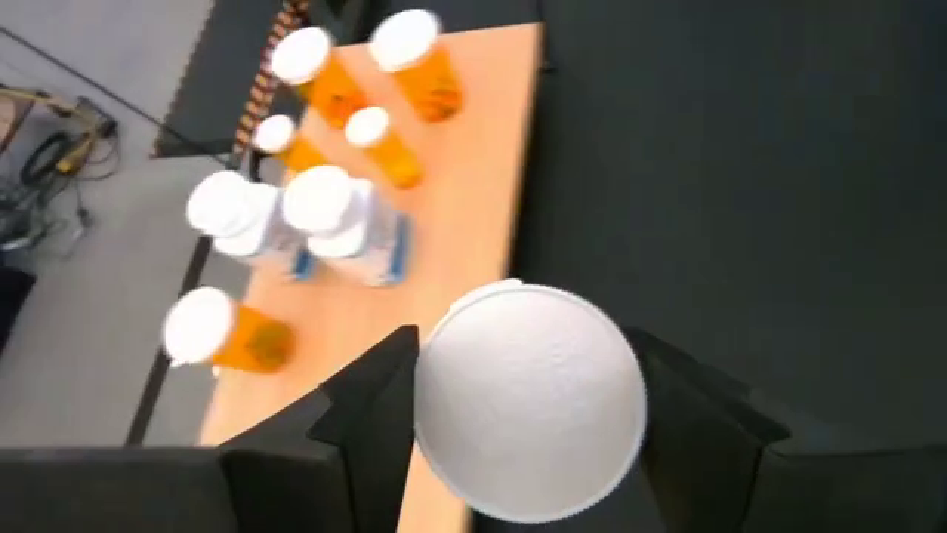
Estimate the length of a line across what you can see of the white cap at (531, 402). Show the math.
Real span: about 4.3 cm
Edge pixels: (415, 402), (647, 402)
Span in the image = 647 - 415 = 232 px
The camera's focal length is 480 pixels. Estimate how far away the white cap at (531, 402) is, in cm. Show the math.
Depth = focal length * real span / span in the image = 480 * 4.3 / 232 = 8.9 cm
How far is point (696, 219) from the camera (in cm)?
32.6
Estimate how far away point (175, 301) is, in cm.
162.3
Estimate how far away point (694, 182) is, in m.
0.335
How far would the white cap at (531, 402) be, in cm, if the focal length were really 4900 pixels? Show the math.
Depth = focal length * real span / span in the image = 4900 * 4.3 / 232 = 90.8 cm
